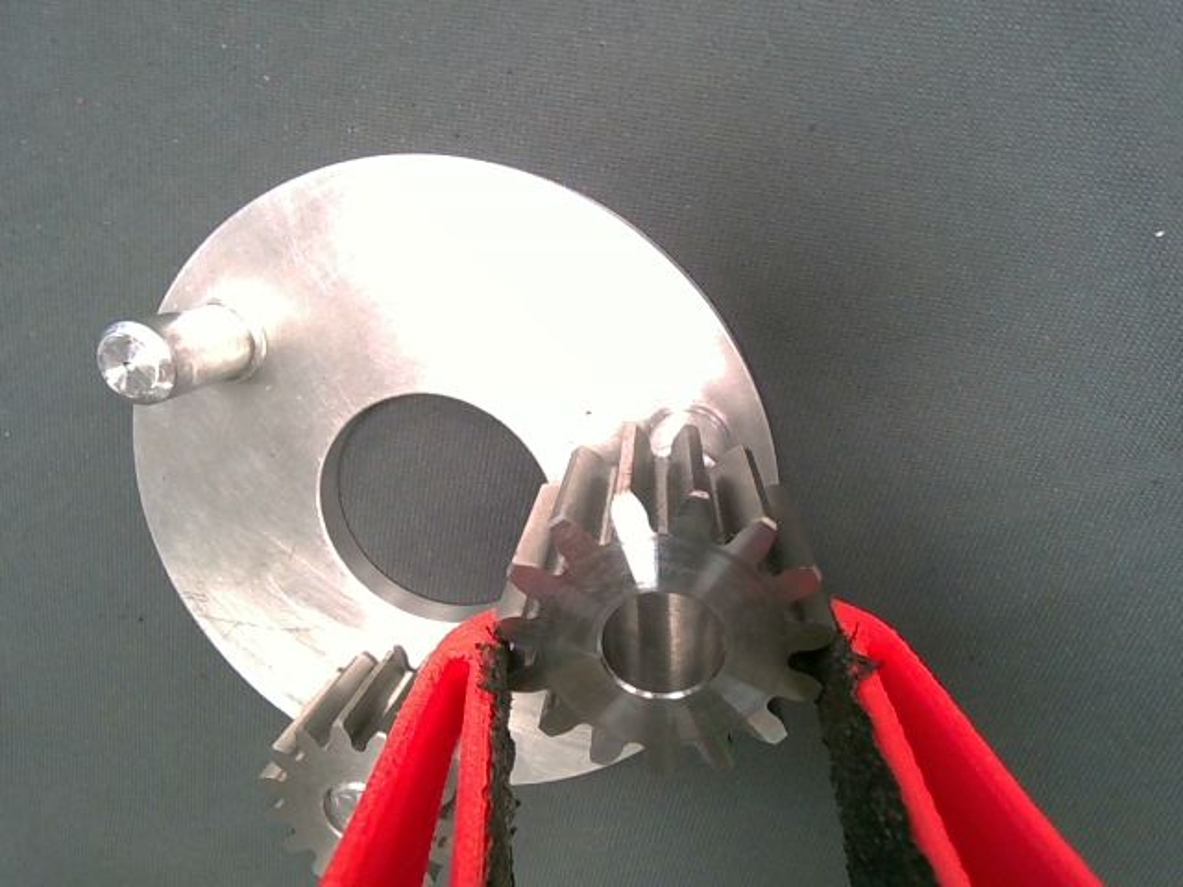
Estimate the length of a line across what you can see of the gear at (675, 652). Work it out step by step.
Actual size: about 4.6 cm
Endpoints: (591, 450), (723, 765)
Size in pixels = sqrt((723 - 591)^2 + (765 - 450)^2) = 342 px
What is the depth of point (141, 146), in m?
0.141
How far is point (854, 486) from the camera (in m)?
0.139
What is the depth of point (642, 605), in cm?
8.6
